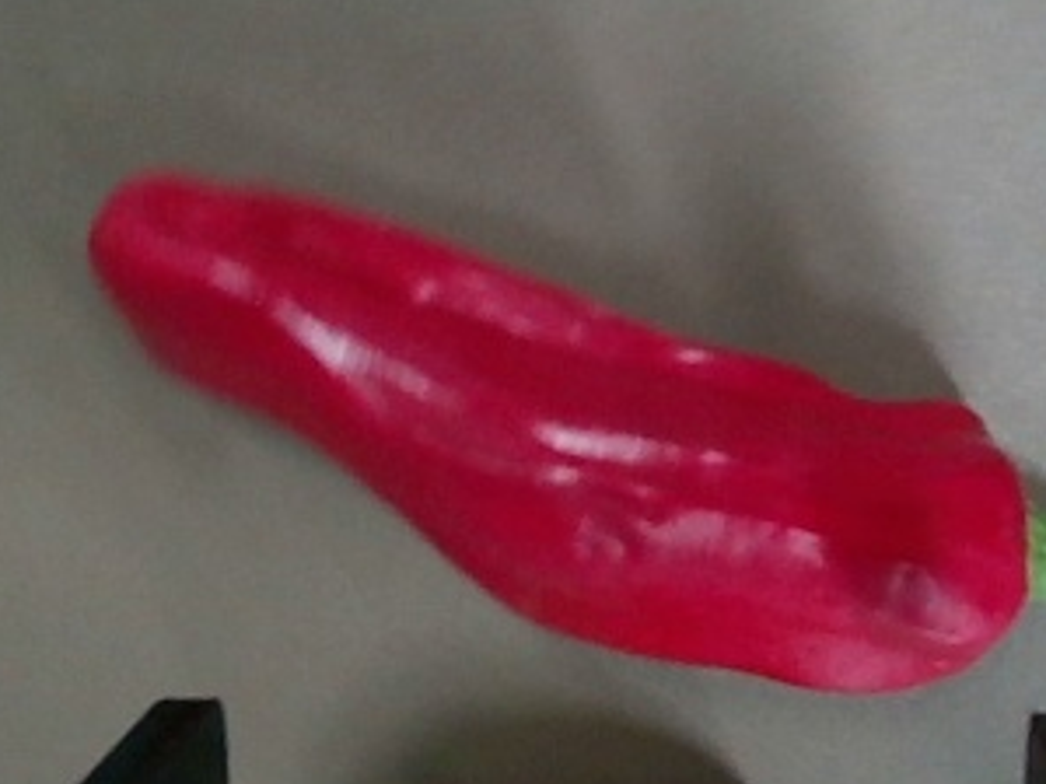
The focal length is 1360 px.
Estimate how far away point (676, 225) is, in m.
0.195
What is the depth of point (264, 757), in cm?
21.7
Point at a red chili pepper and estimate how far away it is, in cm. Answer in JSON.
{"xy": [669, 498], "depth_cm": 17.6}
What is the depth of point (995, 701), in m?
0.207
